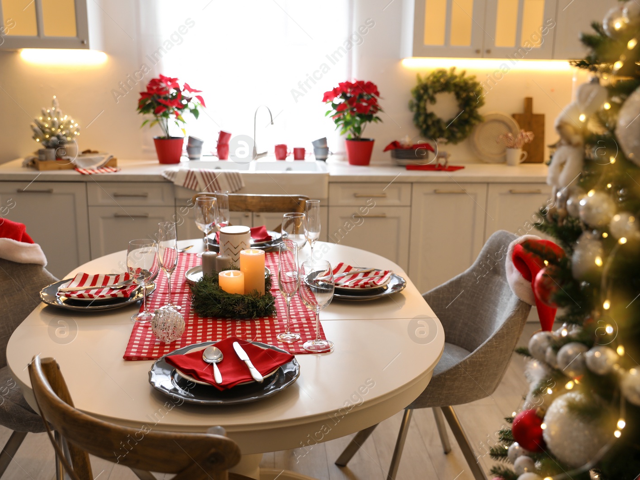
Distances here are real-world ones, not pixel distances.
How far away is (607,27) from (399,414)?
2.08 m

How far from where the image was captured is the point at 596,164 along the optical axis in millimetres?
671

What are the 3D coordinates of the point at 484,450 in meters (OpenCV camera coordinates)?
(0.63, 0.81, 2.21)

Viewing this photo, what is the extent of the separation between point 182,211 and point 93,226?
0.49 metres

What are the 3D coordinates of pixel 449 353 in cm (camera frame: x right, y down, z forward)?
(43, 38, 193)

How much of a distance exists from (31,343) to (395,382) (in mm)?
817

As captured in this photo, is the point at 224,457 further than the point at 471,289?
No

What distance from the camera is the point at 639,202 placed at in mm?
615

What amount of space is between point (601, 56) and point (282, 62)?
10.5 feet

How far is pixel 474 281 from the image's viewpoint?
6.54 feet

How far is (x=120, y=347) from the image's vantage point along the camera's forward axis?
51.3 inches

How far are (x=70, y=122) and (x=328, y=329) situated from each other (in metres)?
2.64

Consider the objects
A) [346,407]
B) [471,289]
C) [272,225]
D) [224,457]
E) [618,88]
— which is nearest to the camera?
[618,88]

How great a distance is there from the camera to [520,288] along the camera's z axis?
1.43m

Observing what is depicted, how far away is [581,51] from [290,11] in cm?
175

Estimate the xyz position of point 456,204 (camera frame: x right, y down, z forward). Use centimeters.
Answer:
(77, -20, 326)

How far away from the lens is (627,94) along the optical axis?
629mm

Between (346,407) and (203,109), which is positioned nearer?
(346,407)

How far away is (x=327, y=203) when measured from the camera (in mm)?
3205

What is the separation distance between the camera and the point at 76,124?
3.49 meters

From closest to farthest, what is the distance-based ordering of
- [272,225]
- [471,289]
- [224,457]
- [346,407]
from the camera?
[224,457], [346,407], [471,289], [272,225]

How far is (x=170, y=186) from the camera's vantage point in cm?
316

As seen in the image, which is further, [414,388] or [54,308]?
[54,308]
